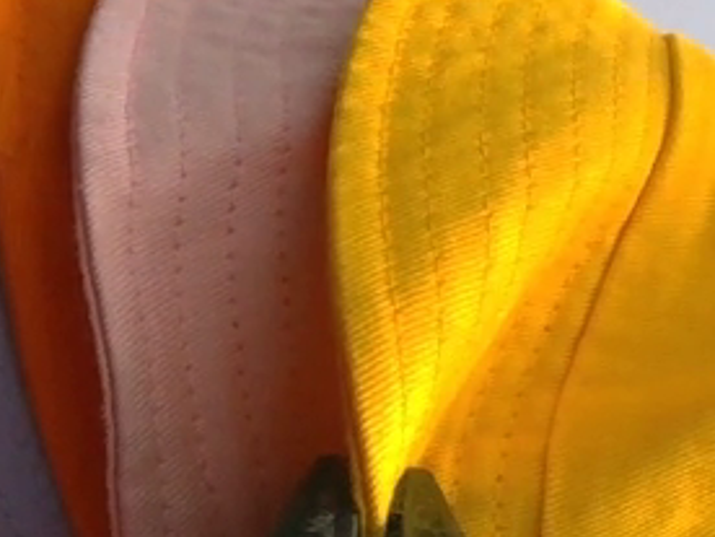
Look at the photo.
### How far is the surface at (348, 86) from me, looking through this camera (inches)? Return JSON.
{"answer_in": 5.8}

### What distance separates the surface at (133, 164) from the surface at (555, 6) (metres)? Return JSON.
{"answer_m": 0.069}

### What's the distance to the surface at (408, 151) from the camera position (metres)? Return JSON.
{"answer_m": 0.146}

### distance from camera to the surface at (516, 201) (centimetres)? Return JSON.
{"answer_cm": 15.1}

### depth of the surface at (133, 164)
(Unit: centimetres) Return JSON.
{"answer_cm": 14.5}

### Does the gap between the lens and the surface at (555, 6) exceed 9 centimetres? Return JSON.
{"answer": true}

